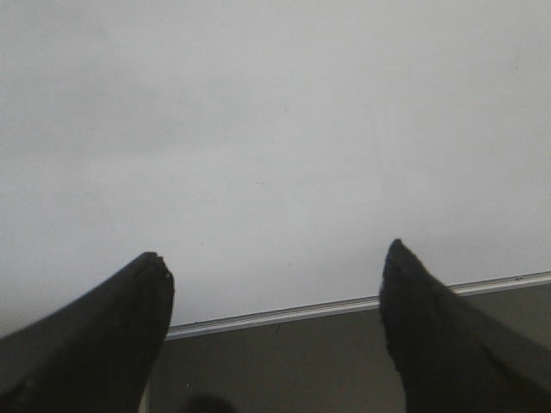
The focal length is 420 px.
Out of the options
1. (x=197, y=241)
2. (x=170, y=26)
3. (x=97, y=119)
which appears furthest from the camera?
(x=197, y=241)

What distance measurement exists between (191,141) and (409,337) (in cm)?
28.0

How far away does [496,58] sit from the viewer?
13.41 inches

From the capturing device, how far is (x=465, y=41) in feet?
1.088

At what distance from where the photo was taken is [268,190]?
380mm

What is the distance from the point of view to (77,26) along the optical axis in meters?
0.296

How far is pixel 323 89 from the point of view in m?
0.338

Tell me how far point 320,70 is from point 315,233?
0.513ft

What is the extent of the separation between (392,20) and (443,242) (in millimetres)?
228

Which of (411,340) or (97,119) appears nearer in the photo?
(411,340)

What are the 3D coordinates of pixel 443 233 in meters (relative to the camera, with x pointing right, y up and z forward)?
(0.168, -0.046, 0.424)

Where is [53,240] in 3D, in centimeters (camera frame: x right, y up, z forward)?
(-19.9, -4.7, 38.0)

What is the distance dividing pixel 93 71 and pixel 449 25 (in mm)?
270

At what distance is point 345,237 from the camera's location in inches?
16.32

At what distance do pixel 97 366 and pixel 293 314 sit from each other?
1.300 ft

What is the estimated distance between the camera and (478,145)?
1.243 ft

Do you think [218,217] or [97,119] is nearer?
[97,119]

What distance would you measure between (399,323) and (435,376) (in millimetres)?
18

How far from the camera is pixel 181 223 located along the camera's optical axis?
386 mm

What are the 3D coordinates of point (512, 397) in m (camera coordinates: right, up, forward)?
(0.036, -0.032, 0.064)

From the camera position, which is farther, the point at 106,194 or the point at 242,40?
the point at 106,194

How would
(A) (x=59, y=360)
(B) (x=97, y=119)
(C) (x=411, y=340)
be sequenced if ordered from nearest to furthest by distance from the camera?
(A) (x=59, y=360) < (C) (x=411, y=340) < (B) (x=97, y=119)

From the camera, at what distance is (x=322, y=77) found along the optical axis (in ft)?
1.094
